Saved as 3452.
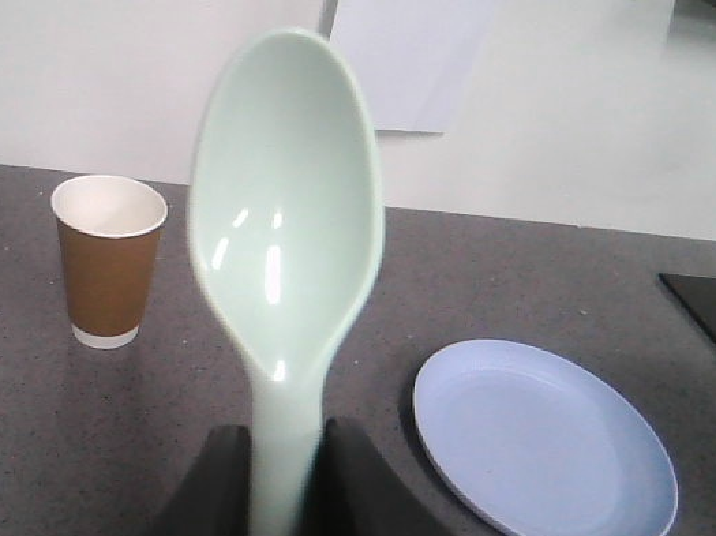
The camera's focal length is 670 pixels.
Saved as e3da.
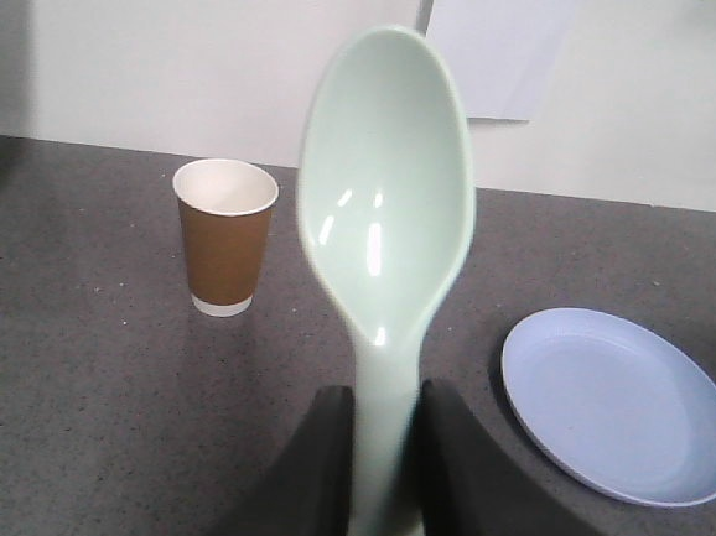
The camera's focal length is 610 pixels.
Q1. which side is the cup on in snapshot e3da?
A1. Left

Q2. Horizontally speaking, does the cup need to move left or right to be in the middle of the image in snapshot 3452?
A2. Right

